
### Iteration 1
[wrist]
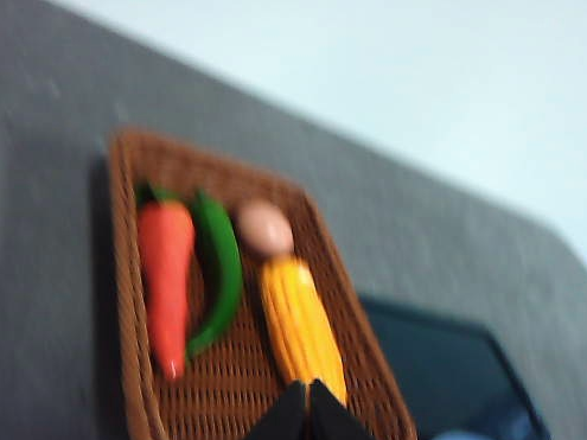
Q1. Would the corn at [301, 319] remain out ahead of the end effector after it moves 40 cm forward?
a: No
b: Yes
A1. a


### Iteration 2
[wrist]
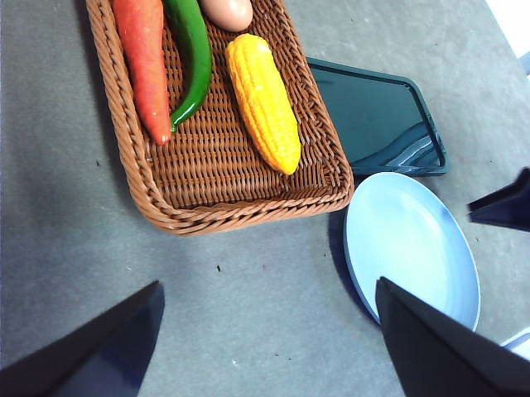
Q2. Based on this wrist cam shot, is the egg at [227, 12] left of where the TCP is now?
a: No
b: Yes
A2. b

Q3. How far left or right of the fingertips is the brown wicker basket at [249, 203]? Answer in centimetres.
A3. Left by 1.8 cm.


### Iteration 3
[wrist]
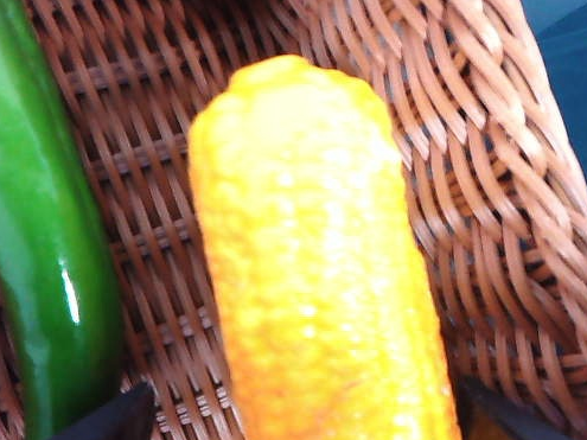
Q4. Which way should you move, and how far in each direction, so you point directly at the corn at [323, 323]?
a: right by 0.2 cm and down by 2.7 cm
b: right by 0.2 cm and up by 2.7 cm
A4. b


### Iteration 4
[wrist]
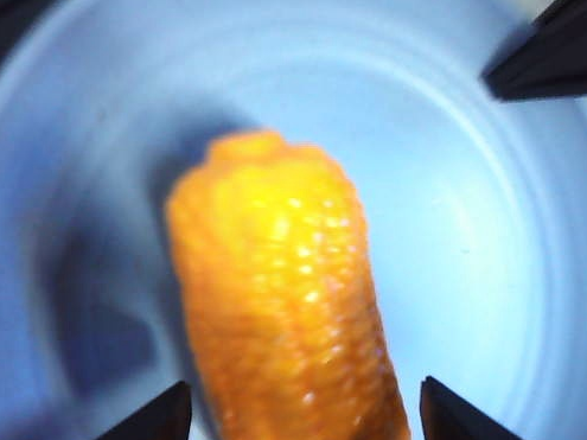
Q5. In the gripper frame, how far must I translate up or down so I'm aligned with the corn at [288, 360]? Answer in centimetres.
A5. Up by 0.5 cm.

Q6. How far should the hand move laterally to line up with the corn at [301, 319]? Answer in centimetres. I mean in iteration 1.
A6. Left by 0.6 cm.

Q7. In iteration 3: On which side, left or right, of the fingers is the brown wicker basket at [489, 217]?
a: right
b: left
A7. a

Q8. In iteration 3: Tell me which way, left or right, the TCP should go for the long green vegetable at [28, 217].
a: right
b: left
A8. b

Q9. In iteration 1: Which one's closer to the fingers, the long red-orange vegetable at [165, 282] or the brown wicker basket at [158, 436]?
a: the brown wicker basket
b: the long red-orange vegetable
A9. a

